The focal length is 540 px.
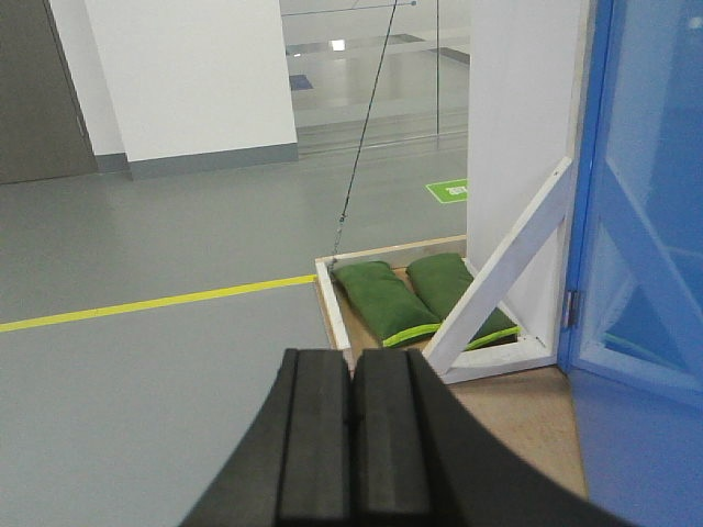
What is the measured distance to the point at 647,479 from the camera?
2.528 ft

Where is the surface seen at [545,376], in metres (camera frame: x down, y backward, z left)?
(0.332, -1.402, -0.502)

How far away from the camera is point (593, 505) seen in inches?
3.07

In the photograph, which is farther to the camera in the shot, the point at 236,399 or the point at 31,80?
the point at 31,80

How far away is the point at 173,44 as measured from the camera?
3.008m

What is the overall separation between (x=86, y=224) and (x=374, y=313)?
179.2 centimetres

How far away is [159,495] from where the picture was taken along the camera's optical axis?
1.203m

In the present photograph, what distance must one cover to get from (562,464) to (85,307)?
164.1 centimetres

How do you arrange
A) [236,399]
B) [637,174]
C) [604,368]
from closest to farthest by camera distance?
1. [637,174]
2. [604,368]
3. [236,399]

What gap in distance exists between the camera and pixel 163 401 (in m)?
1.478

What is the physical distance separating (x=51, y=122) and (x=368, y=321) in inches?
105.95

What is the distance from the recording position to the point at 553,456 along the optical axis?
1.178 meters

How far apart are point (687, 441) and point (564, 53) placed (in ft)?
2.610

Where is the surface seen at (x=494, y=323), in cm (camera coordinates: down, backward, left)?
(21.4, -152.6, -40.6)

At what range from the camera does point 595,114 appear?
1.094 meters

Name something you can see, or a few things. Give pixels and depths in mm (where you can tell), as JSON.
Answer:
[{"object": "blue door", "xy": [648, 197]}, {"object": "low wooden platform", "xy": [516, 405], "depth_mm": 1317}, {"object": "white wall panel", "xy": [516, 133], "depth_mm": 1416}]

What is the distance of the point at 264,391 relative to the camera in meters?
1.467

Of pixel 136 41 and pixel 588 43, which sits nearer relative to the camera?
pixel 588 43
